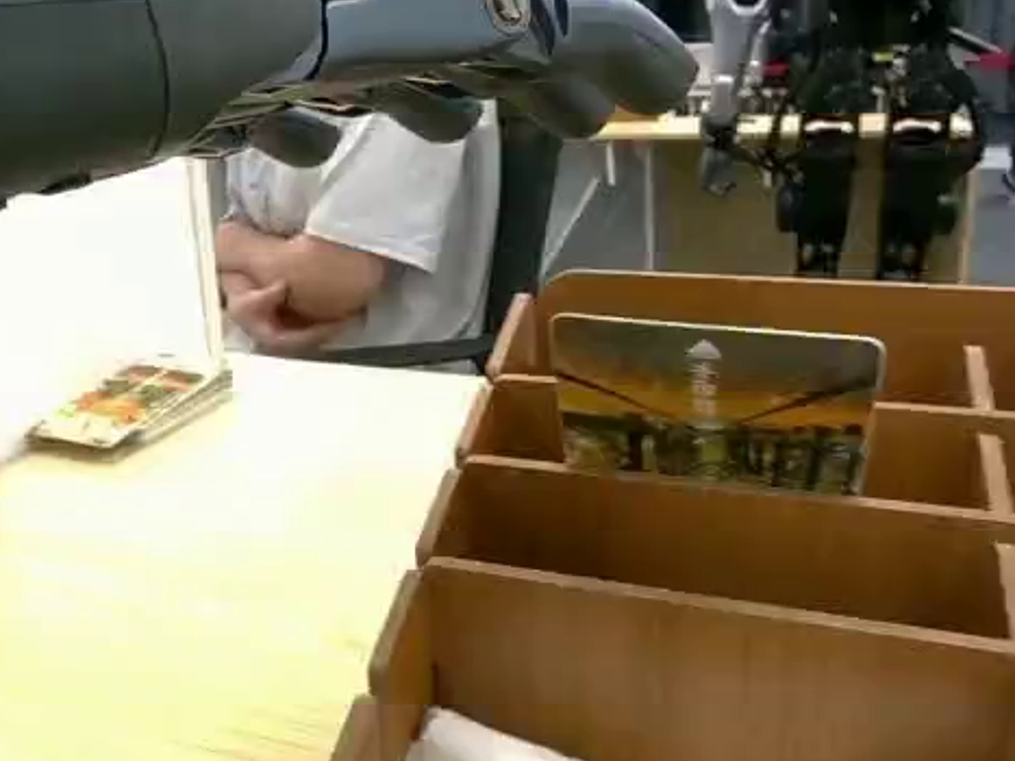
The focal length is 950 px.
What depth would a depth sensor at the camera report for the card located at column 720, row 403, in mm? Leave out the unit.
169

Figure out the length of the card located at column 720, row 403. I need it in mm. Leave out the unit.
54

